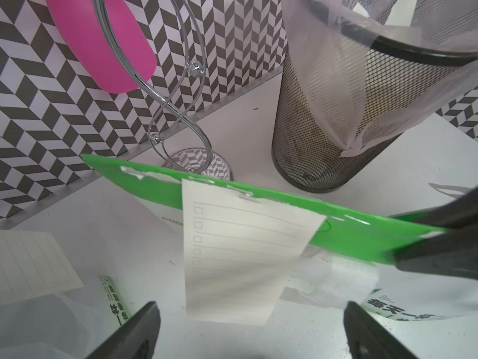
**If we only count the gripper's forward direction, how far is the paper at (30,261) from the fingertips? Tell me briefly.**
Roughly 2.3 in ahead of the tips.

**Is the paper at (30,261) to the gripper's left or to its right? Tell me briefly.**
Going by the photo, left.

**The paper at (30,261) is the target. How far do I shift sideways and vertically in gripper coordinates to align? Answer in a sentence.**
The gripper should go 6.7 in left and 1.2 in down.

